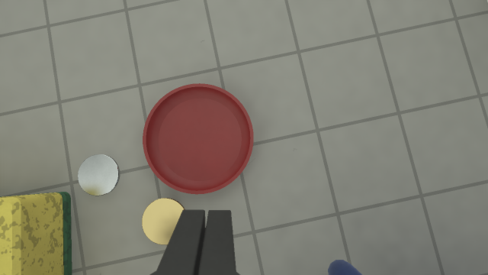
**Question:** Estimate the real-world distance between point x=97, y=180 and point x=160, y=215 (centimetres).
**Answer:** 3.7

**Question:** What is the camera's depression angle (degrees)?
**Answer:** 84

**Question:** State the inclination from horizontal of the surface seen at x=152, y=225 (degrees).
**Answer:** 0

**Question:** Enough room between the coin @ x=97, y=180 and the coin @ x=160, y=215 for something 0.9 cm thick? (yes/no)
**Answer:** Yes.

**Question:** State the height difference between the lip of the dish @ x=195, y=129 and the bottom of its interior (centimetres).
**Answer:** 0.6

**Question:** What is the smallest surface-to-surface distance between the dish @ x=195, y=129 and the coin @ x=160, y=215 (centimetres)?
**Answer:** 0.7

